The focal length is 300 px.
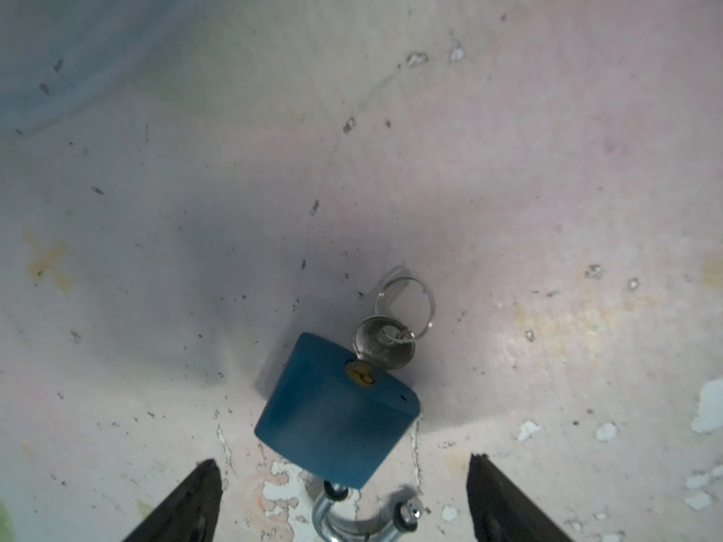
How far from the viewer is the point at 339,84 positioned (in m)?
0.083

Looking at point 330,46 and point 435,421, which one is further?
point 435,421

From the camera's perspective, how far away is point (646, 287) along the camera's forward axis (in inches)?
3.47

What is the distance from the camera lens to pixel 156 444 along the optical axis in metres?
0.130

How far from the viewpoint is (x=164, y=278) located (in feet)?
0.346

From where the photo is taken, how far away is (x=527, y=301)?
0.093 meters

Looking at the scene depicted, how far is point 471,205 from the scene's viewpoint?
8.8 centimetres

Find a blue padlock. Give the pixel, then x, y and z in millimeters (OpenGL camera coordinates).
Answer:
(332, 422), at (-10, -45, -92)

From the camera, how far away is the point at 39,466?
147mm

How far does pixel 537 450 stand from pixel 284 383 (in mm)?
91

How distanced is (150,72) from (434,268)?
9.8cm

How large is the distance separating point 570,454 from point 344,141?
0.398ft

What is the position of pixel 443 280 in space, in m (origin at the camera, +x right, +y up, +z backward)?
(0.025, -0.003, -0.094)

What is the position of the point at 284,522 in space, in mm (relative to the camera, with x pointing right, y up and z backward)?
(-37, -112, -134)

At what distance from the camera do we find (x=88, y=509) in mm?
152

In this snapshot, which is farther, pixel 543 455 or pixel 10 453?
pixel 10 453

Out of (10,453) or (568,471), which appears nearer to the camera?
(568,471)

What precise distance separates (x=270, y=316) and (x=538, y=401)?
94 millimetres
